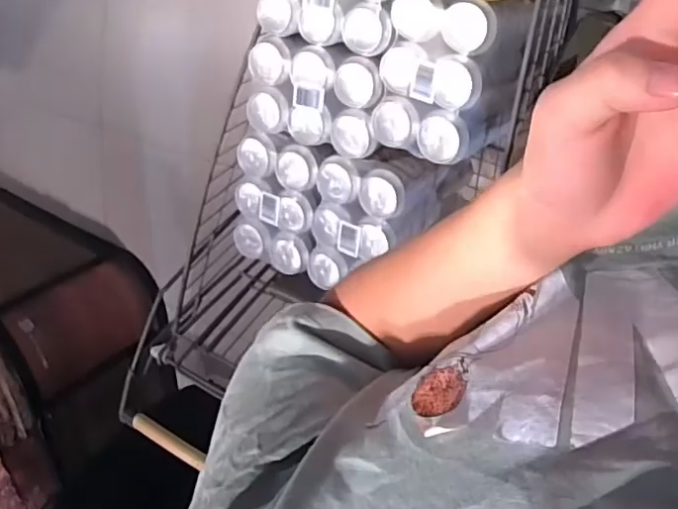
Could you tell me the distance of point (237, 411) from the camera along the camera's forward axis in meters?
0.347

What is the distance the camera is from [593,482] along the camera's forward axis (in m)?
0.192

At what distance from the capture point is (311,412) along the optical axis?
313 mm

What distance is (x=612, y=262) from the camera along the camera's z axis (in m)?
0.305

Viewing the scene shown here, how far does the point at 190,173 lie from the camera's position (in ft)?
7.043

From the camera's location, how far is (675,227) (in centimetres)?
30.5

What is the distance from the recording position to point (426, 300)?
1.098 ft

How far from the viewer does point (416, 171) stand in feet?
2.601

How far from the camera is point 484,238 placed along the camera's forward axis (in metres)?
0.283
